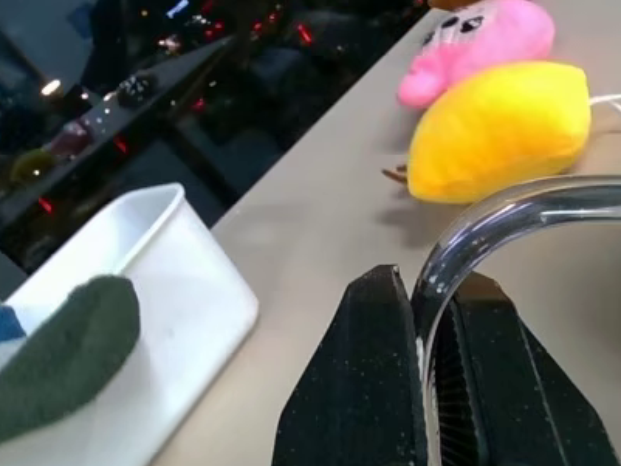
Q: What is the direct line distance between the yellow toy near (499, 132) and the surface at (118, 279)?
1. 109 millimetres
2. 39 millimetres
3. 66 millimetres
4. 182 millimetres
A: 4
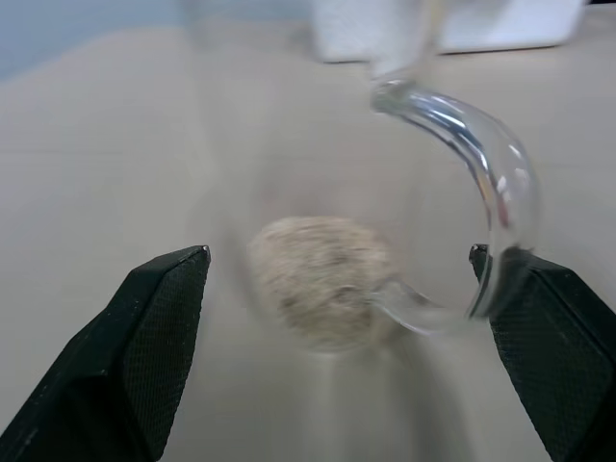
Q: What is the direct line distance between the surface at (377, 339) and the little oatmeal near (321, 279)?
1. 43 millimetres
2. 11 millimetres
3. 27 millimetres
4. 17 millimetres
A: 3
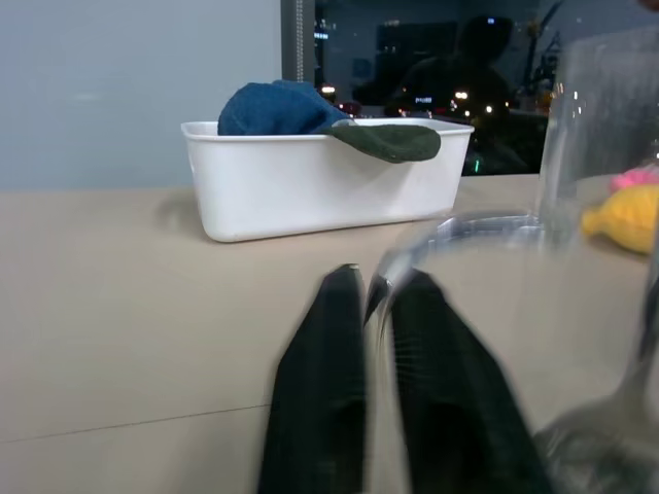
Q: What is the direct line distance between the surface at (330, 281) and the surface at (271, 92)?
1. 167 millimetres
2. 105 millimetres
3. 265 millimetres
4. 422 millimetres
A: 3
